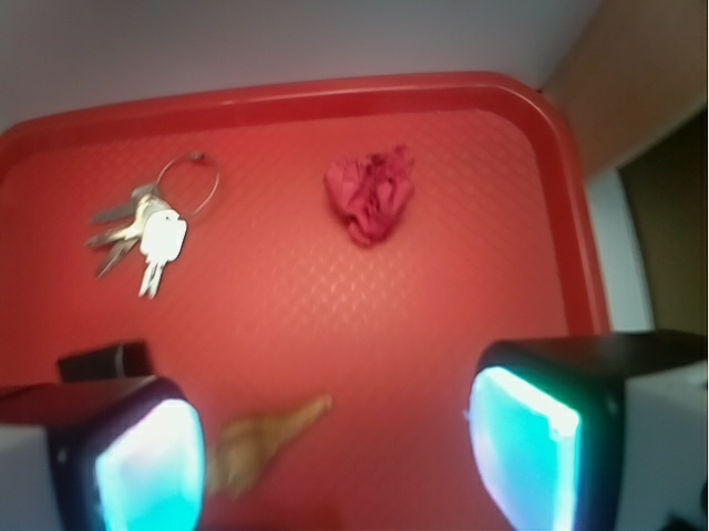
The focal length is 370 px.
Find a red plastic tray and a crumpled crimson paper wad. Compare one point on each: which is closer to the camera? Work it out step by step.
Red plastic tray: pixel (558, 165), depth ~ 21.2 cm
Crumpled crimson paper wad: pixel (372, 194), depth ~ 19.1 cm
Compare the depths: 19.1 < 21.2
Closer to the camera: crumpled crimson paper wad
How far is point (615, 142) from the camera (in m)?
0.181
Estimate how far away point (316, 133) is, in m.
0.234
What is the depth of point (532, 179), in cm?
22.4
